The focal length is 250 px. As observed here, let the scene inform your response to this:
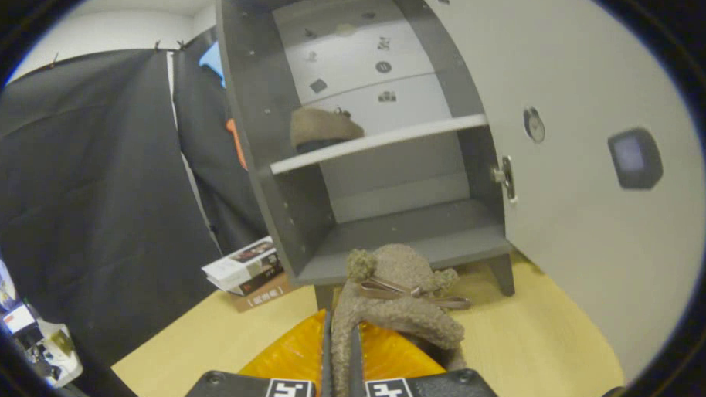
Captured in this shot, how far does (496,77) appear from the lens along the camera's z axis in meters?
0.207

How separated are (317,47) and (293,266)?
62.4 centimetres

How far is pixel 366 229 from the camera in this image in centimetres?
50.5

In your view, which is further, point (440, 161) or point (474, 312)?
point (440, 161)

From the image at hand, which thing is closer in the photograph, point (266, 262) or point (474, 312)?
point (474, 312)

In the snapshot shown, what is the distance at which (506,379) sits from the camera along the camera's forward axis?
0.192m

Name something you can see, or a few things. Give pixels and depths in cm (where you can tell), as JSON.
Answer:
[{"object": "fuzzy shoe", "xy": [404, 296]}, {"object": "open shoe cabinet", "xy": [375, 157], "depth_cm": 55.4}]

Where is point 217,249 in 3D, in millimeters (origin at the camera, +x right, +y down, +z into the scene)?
(-617, 259, 1014)

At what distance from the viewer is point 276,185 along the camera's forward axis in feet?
1.300

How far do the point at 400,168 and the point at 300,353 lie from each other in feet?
1.645

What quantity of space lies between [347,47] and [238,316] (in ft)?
2.647

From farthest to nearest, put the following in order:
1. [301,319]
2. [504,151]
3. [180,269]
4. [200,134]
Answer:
[200,134]
[180,269]
[301,319]
[504,151]

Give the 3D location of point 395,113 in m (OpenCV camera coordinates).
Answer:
(0.101, -0.230, 0.563)

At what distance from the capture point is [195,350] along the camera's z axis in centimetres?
35.6

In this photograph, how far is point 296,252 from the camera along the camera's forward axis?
398mm

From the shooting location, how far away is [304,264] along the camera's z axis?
40.7cm

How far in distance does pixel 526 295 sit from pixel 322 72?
2.363ft

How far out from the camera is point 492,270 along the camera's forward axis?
41.7cm
